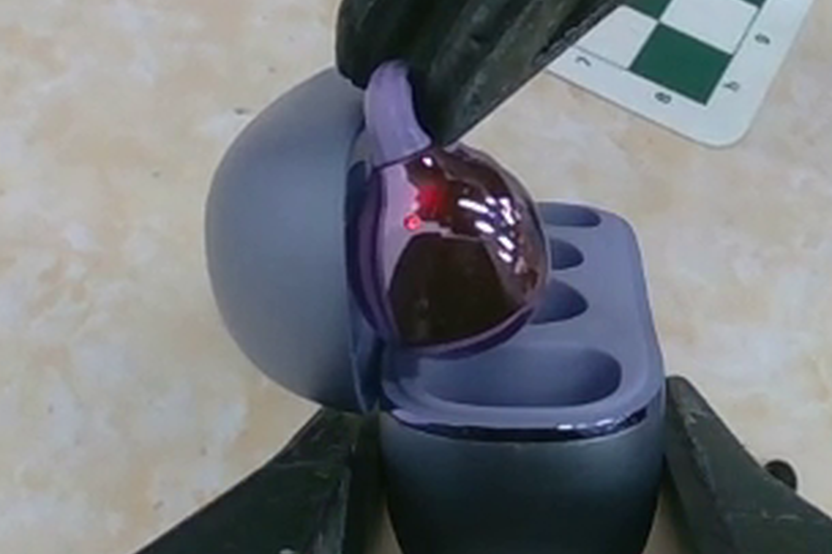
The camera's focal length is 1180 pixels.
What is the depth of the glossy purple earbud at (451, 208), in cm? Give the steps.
Real size ≈ 1.6 cm
Edge pixels: (350, 208), (533, 208)
Apparent size = 533 - 350 = 183 px
Depth = focal length · real size / apparent size = 1180 · 1.6 / 183 = 10.3 cm
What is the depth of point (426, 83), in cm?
10.5
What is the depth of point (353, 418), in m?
0.119
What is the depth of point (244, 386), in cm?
39.4
